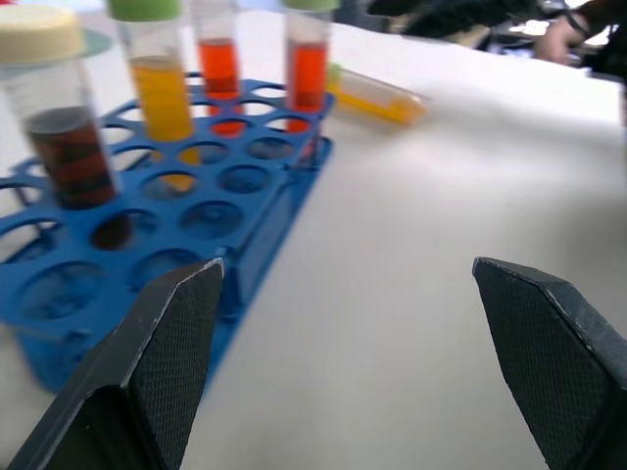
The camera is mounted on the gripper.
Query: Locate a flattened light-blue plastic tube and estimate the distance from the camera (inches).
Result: I don't see any flattened light-blue plastic tube in this image.
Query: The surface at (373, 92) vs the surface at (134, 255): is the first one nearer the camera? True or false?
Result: false
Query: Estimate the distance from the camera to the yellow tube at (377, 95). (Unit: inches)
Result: Somewhere near 14.6 inches.
